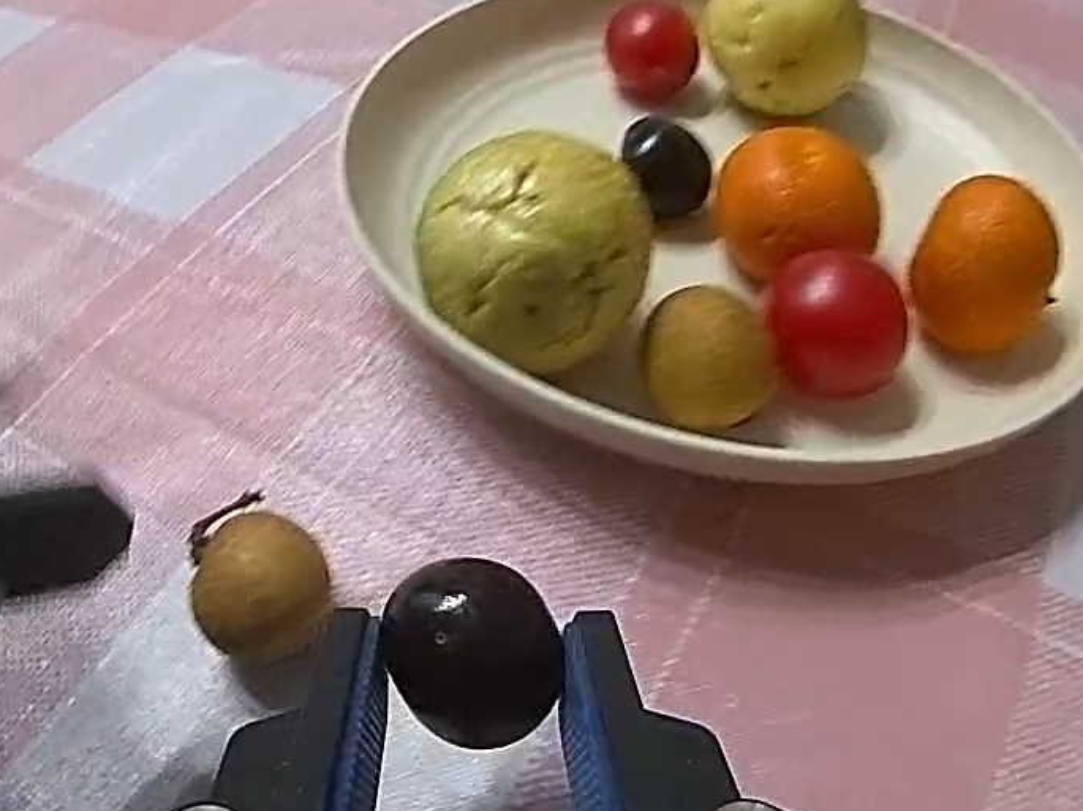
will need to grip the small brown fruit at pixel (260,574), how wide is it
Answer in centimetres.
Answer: 2.3
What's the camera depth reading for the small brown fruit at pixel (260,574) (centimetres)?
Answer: 15.0
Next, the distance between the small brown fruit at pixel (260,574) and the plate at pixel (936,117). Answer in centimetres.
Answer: 23.2
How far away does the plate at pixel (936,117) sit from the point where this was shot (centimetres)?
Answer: 25.5
